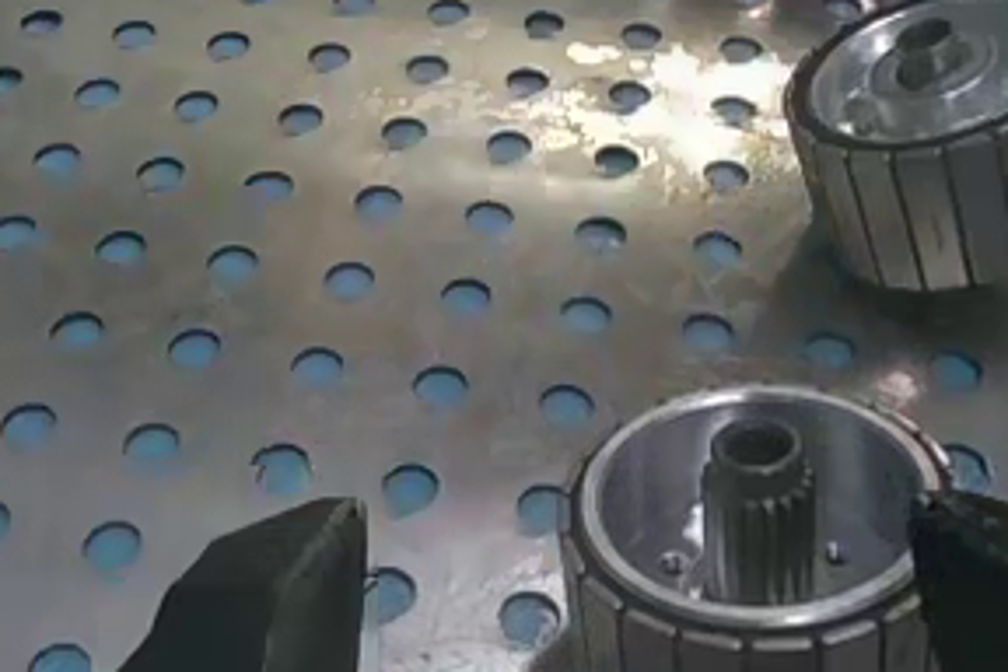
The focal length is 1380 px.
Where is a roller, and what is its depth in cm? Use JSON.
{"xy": [754, 624], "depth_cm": 11.2}
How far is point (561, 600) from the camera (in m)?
0.142
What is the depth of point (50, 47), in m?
0.203
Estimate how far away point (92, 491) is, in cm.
15.0
